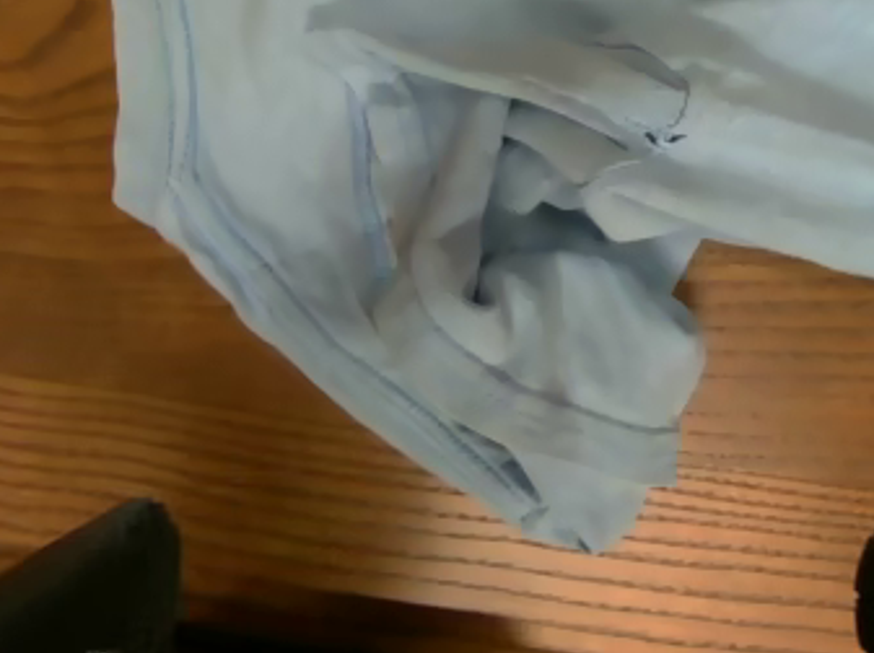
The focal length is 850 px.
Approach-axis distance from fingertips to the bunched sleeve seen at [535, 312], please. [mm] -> approx. 111 millimeters
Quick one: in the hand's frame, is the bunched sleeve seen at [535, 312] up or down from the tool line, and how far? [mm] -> 33 millimeters down
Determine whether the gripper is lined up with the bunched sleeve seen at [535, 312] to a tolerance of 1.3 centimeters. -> no
